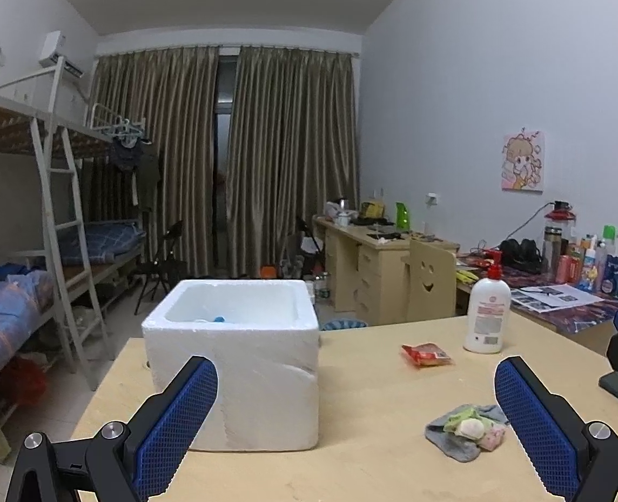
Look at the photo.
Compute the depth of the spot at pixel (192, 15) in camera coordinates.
115.6 inches.
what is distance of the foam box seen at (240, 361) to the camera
11.9 inches.
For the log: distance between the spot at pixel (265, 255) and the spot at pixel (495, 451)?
138.1 inches.
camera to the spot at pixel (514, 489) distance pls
9.0 inches.
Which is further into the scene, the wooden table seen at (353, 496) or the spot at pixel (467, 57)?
The spot at pixel (467, 57).
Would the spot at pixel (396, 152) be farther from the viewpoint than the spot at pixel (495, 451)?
Yes.
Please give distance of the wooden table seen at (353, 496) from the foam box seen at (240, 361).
6.9 inches.
